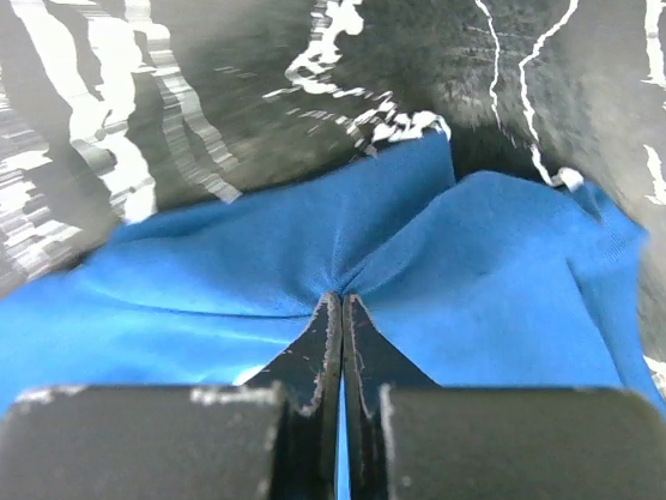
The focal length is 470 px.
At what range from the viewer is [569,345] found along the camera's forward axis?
20.5 centimetres

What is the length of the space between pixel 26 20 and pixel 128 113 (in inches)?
2.20

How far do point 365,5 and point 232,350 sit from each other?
0.160 meters

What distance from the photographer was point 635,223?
0.639ft

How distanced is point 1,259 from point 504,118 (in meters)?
0.260

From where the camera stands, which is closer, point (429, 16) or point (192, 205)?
point (429, 16)

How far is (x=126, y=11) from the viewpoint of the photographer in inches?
7.71

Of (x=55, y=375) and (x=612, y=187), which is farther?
(x=55, y=375)

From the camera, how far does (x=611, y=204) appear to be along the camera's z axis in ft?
0.632

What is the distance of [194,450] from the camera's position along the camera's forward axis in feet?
0.104

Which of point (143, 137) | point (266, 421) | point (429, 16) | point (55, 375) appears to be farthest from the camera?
point (55, 375)

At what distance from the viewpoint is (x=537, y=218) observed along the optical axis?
0.186m

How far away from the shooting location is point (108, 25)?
0.199 metres

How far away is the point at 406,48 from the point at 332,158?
0.054 metres

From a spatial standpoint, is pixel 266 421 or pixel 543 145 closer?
pixel 266 421

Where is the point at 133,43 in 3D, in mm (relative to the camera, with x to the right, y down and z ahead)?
(-85, -88, 200)

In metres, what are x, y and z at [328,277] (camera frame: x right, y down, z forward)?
(-0.002, 0.011, 0.195)

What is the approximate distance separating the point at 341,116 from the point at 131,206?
0.111 metres

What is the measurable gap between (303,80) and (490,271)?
111 millimetres

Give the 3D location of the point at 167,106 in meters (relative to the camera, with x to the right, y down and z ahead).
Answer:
(-0.073, -0.064, 0.208)

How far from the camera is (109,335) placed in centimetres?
22.9

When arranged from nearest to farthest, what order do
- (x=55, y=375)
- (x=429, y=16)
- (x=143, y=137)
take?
(x=429, y=16)
(x=143, y=137)
(x=55, y=375)

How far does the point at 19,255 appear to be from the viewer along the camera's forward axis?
0.248 meters
